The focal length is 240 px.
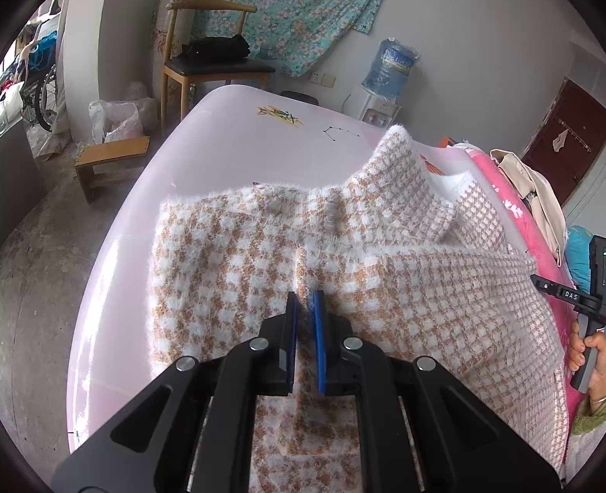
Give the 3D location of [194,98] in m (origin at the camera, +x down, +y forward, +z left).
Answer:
(-0.914, 1.148, 0.676)

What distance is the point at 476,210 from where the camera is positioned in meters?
0.25

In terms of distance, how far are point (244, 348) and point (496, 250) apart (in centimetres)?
32.1

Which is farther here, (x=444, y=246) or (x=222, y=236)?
(x=444, y=246)

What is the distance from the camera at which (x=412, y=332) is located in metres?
0.12

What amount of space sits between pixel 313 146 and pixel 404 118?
1.67 metres

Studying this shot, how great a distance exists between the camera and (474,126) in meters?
1.49

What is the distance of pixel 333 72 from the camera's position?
1242mm

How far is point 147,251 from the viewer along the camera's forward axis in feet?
0.44

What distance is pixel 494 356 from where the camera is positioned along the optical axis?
11.4cm

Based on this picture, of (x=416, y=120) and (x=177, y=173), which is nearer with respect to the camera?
(x=177, y=173)

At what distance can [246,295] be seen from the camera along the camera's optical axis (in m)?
0.12

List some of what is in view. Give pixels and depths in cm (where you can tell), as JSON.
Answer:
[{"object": "chair", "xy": [215, 68], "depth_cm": 62.1}, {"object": "pale pink printed tabletop", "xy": [235, 141], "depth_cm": 23.2}, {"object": "water dispenser", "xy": [392, 72]}, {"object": "fuzzy tan-and-white checked coat", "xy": [400, 273], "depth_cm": 13.5}, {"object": "low wooden stool", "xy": [110, 157], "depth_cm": 54.7}]

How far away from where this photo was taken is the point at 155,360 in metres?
0.08

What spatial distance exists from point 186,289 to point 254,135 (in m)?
0.21

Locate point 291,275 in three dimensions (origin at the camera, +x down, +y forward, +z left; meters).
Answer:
(0.015, 0.128, 0.006)

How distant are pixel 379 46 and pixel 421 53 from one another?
32.5 centimetres

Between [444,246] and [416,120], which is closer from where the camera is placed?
[444,246]
